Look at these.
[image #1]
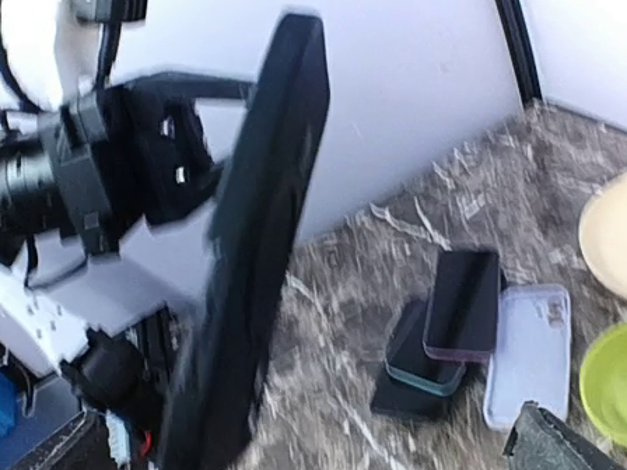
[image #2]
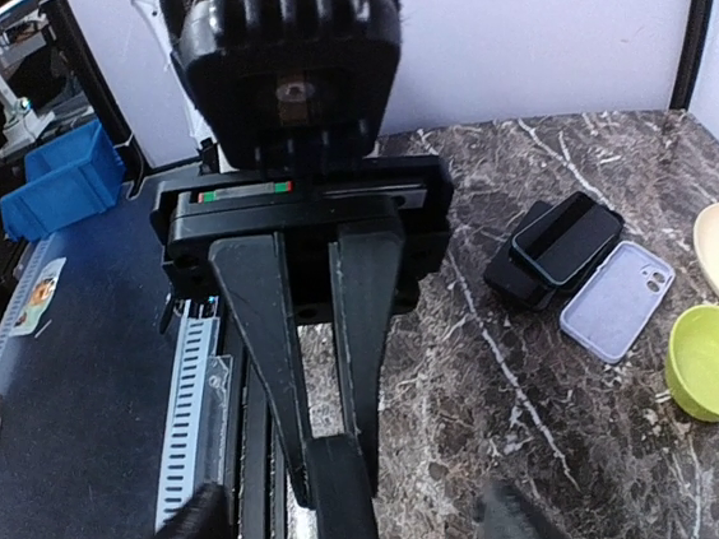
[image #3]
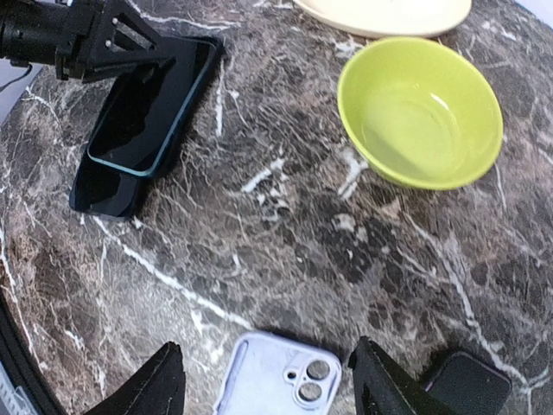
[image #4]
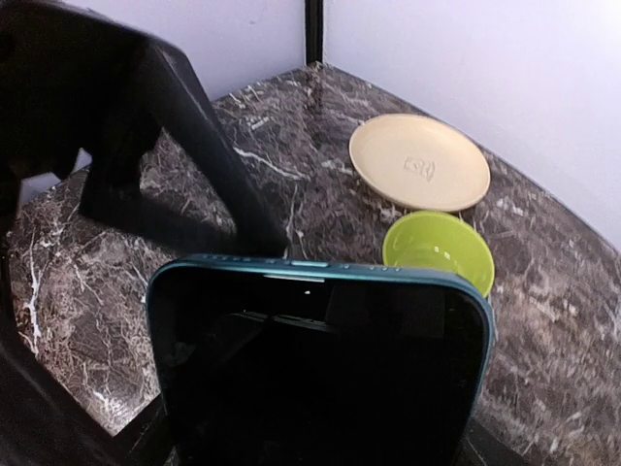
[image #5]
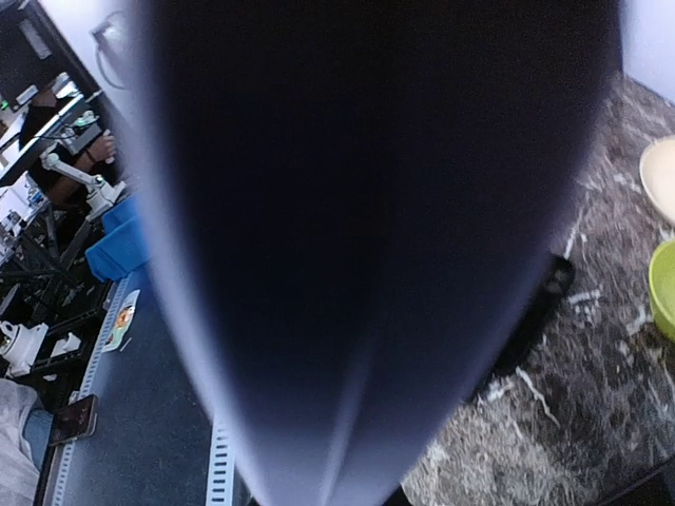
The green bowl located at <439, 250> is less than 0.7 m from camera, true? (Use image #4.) yes
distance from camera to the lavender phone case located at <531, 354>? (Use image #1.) 0.418 m
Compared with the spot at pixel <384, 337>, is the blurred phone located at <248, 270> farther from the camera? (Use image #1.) no
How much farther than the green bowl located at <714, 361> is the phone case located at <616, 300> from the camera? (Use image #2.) 0.077 m
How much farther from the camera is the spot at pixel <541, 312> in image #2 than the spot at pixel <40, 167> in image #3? 0.124 m
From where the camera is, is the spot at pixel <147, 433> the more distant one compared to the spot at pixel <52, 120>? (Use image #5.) no
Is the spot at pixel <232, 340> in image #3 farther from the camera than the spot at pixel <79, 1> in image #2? no
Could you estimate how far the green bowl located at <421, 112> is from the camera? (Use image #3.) 0.197 m
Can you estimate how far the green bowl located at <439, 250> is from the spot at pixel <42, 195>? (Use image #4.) 0.589 m
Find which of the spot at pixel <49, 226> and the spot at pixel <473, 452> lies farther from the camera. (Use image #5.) the spot at pixel <49, 226>
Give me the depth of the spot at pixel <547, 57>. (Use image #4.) 0.336 m
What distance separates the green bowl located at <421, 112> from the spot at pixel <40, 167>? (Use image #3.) 0.403 m
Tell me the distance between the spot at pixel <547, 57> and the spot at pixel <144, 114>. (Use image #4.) 0.514 m
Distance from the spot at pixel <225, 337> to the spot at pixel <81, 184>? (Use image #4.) 0.498 m
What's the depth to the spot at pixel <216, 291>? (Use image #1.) 0.120 m
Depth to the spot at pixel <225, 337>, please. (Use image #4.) 0.079 m
